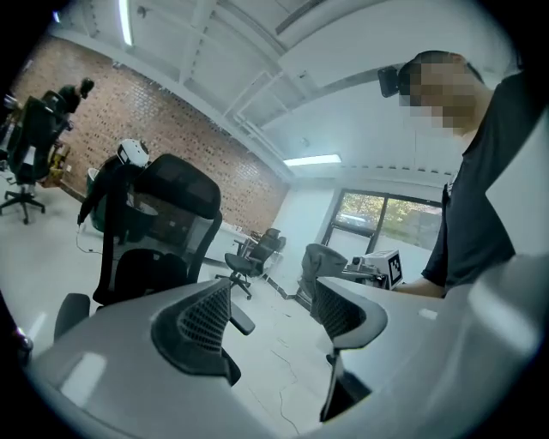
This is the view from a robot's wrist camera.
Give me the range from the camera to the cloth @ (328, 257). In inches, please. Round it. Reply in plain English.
The cloth @ (328, 257) lies at roughly 7 in from the camera.
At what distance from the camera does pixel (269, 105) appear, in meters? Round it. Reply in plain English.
Pixel (269, 105) lies at roughly 1.77 m from the camera.
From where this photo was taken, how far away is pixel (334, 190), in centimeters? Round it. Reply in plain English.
From the viewpoint of this photo, pixel (334, 190) is 263 cm away.
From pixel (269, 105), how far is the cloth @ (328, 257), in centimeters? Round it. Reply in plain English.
Taking depth into account, pixel (269, 105) and the cloth @ (328, 257) are 252 cm apart.
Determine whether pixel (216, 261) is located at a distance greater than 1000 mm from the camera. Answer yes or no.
Yes
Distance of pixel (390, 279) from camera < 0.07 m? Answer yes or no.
No
